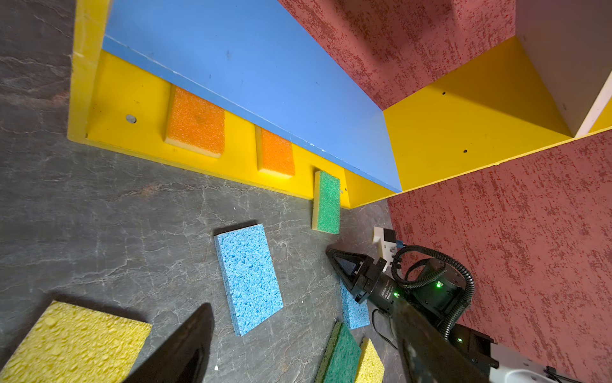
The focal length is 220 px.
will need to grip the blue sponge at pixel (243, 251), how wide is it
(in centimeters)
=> The blue sponge at pixel (243, 251): about 7.5 cm.
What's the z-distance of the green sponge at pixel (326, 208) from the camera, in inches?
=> Close to 17.7 in.
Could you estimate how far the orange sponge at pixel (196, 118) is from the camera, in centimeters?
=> Around 28.2 cm.
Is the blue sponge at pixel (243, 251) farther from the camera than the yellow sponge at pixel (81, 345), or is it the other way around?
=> The blue sponge sits farther back.
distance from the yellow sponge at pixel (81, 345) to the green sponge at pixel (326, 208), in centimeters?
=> Approximately 36.6 cm.
